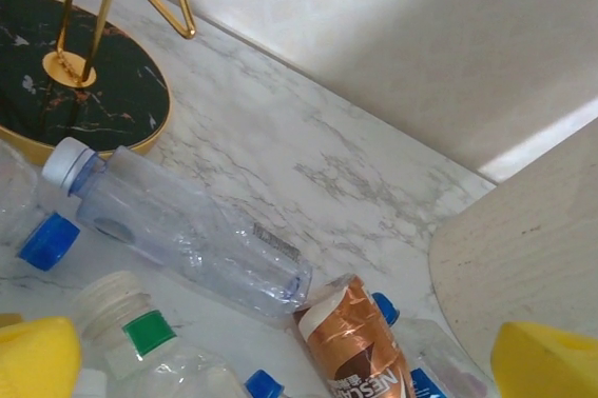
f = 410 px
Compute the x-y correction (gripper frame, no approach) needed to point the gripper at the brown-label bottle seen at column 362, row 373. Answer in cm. 5.0 centimeters right; 15.3 centimeters down
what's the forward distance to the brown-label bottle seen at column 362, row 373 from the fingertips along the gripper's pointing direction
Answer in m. About 0.117 meters
